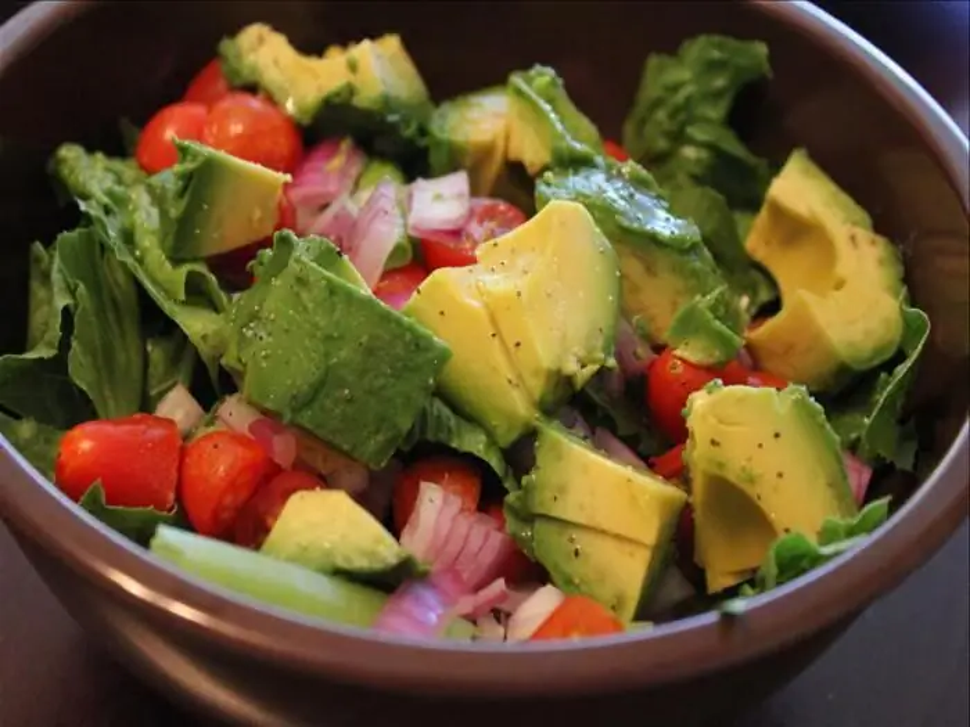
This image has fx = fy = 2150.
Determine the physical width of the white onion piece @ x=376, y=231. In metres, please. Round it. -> 0.01 m
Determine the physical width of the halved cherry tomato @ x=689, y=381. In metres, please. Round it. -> 0.02 m
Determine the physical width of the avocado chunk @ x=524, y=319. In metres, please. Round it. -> 0.03 m
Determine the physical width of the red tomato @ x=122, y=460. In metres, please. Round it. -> 0.02 m
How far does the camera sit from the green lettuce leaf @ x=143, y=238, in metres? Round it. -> 0.44 m
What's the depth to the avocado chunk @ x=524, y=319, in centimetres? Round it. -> 40 cm
